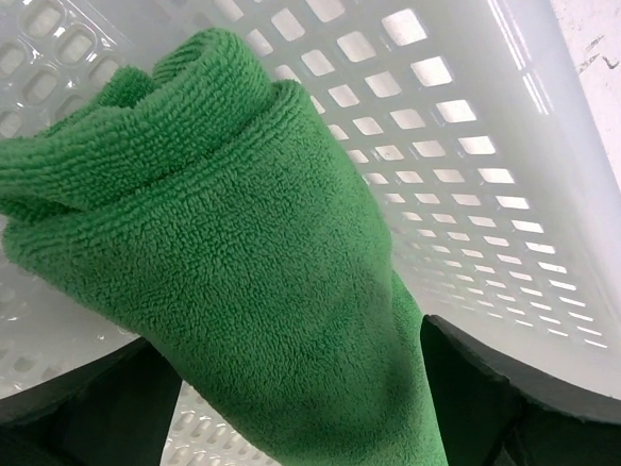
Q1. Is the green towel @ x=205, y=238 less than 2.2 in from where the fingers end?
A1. no

